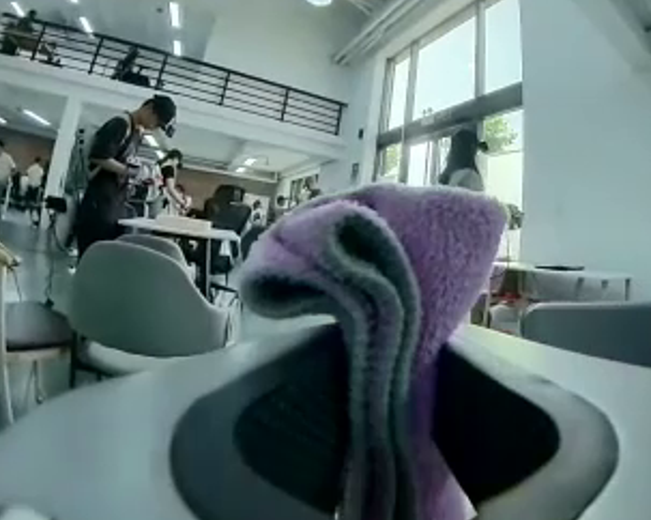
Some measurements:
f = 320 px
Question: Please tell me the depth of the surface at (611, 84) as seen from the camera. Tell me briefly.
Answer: The distance between the lens and the surface at (611, 84) is 182.6 cm.

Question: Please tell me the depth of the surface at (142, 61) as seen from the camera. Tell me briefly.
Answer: The distance between the lens and the surface at (142, 61) is 488.4 cm.

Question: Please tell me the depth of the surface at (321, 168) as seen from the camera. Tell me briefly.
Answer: The distance between the lens and the surface at (321, 168) is 680.3 cm.

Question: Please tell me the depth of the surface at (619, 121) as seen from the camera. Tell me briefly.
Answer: The distance between the lens and the surface at (619, 121) is 182.4 cm.

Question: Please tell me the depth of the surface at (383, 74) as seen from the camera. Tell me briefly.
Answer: The distance between the lens and the surface at (383, 74) is 562.5 cm.

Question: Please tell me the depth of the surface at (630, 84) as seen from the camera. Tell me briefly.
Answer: The distance between the lens and the surface at (630, 84) is 167.0 cm.

